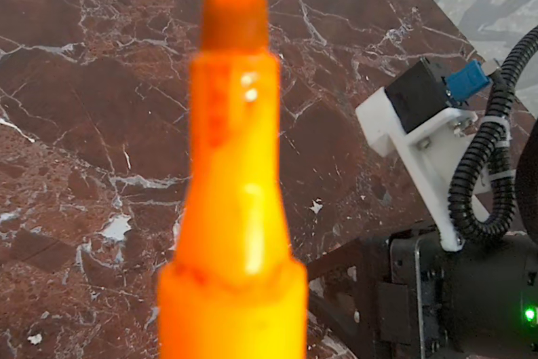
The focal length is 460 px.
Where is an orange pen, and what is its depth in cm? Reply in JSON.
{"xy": [234, 289], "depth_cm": 4.2}
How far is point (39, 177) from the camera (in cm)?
28.6
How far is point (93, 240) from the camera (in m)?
0.28
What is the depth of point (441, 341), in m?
0.22
